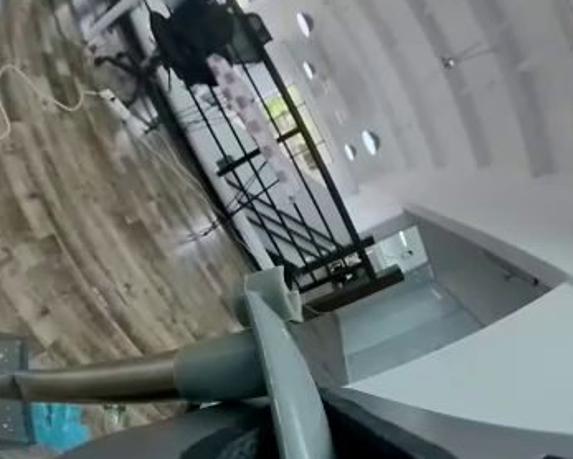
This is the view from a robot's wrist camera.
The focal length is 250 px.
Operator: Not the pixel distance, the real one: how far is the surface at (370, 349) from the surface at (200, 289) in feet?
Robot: 12.4 feet
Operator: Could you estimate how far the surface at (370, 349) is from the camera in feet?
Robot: 13.3 feet
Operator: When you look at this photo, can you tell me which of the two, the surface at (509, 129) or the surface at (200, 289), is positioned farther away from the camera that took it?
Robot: the surface at (509, 129)
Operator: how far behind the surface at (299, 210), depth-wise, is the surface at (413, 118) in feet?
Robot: 7.4 feet
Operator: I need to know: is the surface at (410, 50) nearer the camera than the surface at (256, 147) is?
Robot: no
